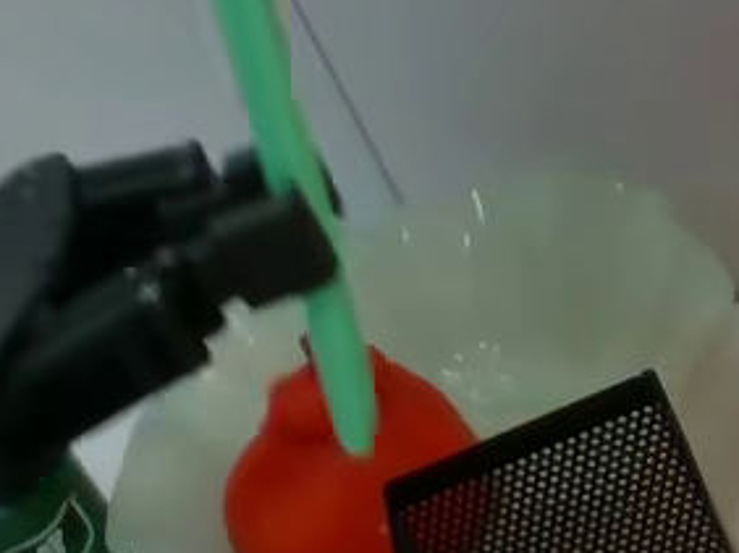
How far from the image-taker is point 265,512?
0.502m

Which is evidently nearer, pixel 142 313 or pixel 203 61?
pixel 142 313

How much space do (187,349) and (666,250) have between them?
9.31 inches

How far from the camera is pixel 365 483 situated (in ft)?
1.618

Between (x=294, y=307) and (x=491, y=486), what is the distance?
8.86 inches

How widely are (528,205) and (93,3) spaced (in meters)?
0.269

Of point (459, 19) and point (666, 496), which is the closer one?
point (666, 496)

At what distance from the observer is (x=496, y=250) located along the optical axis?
585 millimetres

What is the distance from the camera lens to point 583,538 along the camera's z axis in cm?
38.9

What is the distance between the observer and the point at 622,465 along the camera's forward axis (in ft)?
1.249

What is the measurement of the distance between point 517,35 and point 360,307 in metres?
0.121

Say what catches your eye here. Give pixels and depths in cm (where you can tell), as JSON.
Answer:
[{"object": "pale green fruit plate", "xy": [567, 284], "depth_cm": 56.5}, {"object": "orange", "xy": [331, 486], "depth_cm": 49.4}, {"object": "knife", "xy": [279, 148]}]

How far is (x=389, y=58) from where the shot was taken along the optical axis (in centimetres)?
61.0

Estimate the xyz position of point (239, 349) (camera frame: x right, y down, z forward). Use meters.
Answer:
(-0.048, 0.027, 0.586)

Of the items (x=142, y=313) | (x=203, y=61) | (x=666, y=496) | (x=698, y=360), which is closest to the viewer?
(x=142, y=313)

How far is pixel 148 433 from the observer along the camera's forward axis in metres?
0.554

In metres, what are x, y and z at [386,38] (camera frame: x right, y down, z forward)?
(0.007, -0.091, 0.602)

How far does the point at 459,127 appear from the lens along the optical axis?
609mm
